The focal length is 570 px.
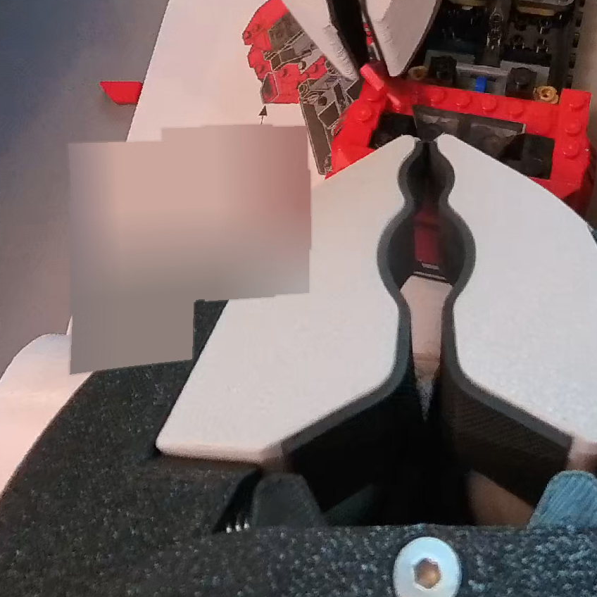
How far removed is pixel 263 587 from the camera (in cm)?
5.7

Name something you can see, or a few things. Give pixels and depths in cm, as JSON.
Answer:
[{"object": "open instruction booklet", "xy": [206, 17], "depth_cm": 20.6}]

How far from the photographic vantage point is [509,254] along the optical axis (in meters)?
0.09

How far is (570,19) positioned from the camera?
15.6 centimetres

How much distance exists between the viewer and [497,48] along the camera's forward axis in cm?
16.0
